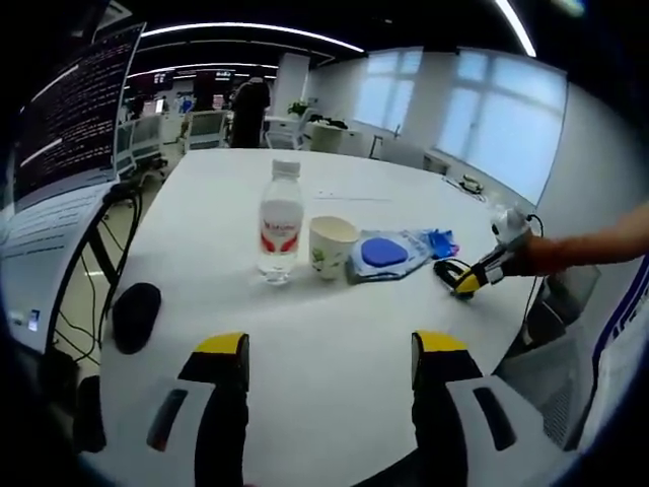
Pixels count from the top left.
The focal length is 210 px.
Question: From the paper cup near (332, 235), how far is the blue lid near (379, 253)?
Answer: roughly 5.3 in

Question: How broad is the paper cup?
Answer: roughly 2.4 in

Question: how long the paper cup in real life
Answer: roughly 3.7 in

